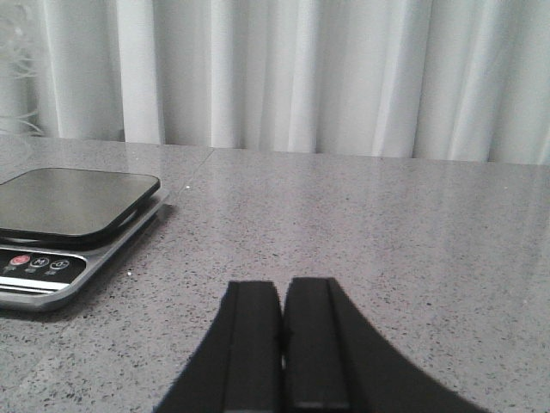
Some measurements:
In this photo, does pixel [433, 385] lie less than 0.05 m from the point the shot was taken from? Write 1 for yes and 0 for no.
0
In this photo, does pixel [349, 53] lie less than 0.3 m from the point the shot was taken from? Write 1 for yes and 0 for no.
0
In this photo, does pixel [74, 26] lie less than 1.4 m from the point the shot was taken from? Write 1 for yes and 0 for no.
1
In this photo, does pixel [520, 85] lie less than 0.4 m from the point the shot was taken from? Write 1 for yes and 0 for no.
0
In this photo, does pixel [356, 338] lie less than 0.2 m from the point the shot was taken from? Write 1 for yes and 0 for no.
1
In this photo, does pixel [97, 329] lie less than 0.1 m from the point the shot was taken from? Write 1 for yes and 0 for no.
0
